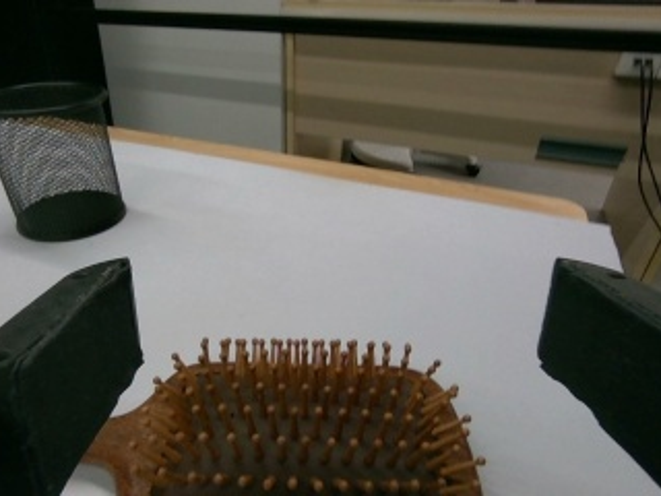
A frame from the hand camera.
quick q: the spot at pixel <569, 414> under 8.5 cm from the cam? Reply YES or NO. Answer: NO.
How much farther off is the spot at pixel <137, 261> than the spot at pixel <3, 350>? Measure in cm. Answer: 24.5 cm.
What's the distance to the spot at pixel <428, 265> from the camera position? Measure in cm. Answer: 31.4 cm.
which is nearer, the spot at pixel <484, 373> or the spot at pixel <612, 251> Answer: The spot at pixel <484, 373>.
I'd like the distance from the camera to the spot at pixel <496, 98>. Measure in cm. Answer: 129.1 cm.
